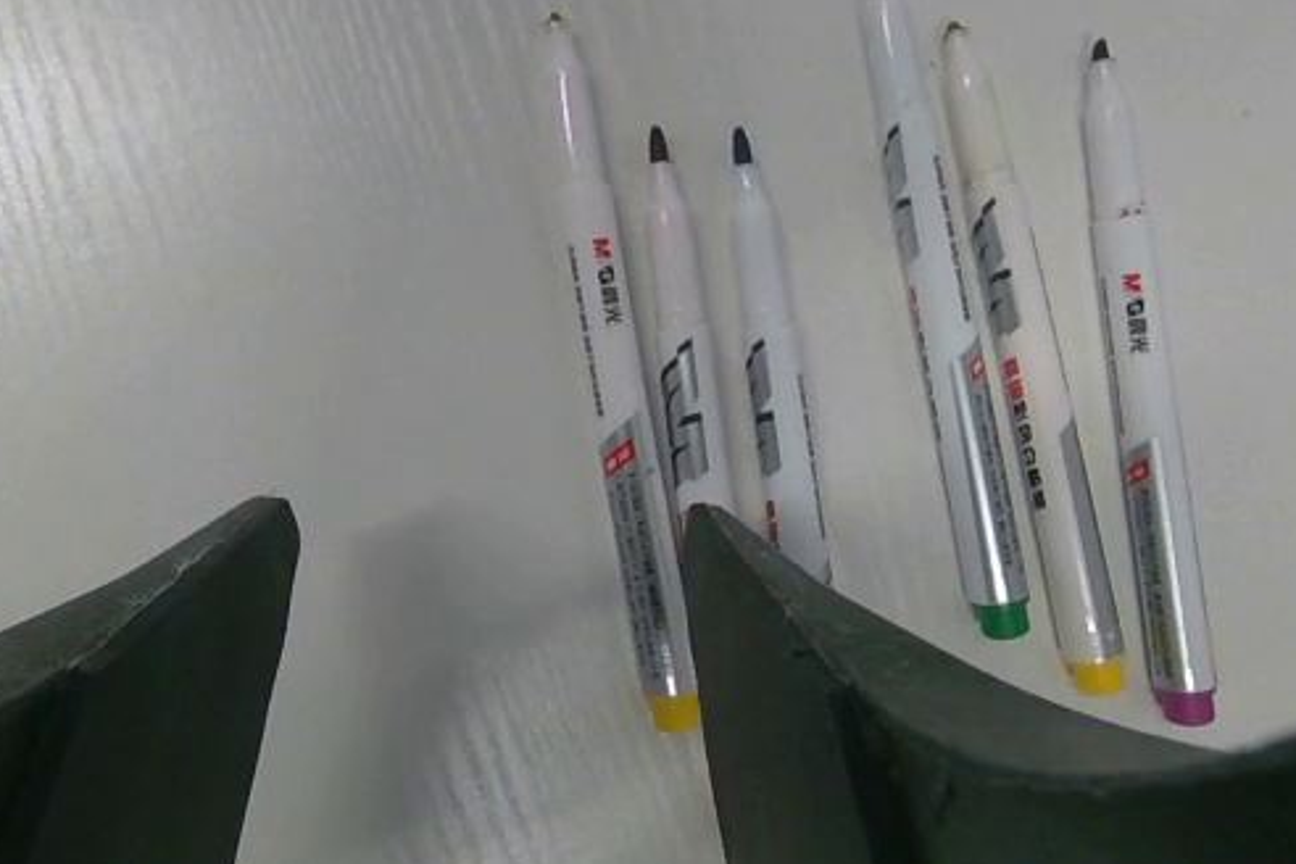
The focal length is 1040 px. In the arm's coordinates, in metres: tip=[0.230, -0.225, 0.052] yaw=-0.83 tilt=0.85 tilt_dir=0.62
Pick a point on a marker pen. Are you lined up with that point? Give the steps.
Marker pen: at (644, 528)
Where the gripper would land, going straight down: (508, 499)
Offset right in the image ~ 0.024 m
Offset up in the image ~ -0.006 m
Image right, in the arm's axes = (cos(yaw), sin(yaw)) = (cos(-0.83), sin(-0.83)) = (0.675, -0.738)
Image up, in the arm's axes = (-sin(yaw), cos(yaw)) = (0.738, 0.675)
Move = offset right * image right + offset up * image up = 0.024 * (0.675, -0.738) + (-0.006) * (0.738, 0.675) = (0.012, -0.022) m
Target = tip + move = (0.230, -0.225) + (0.012, -0.022) = (0.242, -0.247) m
Distance to move = sqrt(0.012**2 + (-0.022)**2) = 0.025 m
Lined up (within 0.02 m)? 0.025 >= 0.02, so no
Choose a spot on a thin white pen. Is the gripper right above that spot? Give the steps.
Thin white pen: at (796, 528)
Where the gripper would land, going straight down: (508, 499)
Offset right in the image ~ 0.052 m
Offset up in the image ~ -0.005 m
Image right, in the arm's axes = (cos(yaw), sin(yaw)) = (cos(-0.83), sin(-0.83)) = (0.675, -0.738)
Image up, in the arm's axes = (-sin(yaw), cos(yaw)) = (0.738, 0.675)
Move = offset right * image right + offset up * image up = 0.052 * (0.675, -0.738) + (-0.005) * (0.738, 0.675) = (0.031, -0.042) m
Target = tip + move = (0.230, -0.225) + (0.031, -0.042) = (0.261, -0.267) m
Distance to move = sqrt(0.031**2 + (-0.042)**2) = 0.052 m
Lined up (within 0.02 m)? 0.052 >= 0.02, so no
